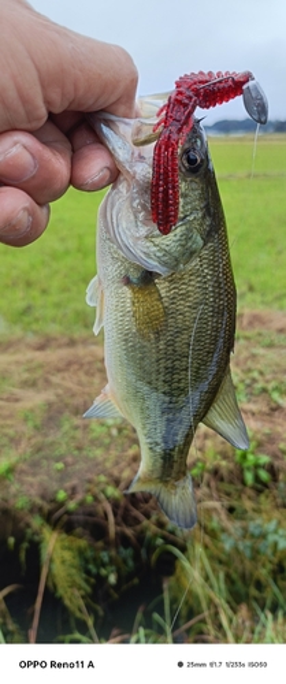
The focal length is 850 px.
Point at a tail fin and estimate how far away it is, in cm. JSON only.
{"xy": [171, 498], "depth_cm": 44.4}
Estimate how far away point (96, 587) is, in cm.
64.2
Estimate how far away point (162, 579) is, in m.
0.65
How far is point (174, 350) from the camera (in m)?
0.40
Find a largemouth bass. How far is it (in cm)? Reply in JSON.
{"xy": [163, 312], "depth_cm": 38.7}
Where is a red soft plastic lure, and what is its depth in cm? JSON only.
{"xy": [179, 130], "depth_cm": 33.9}
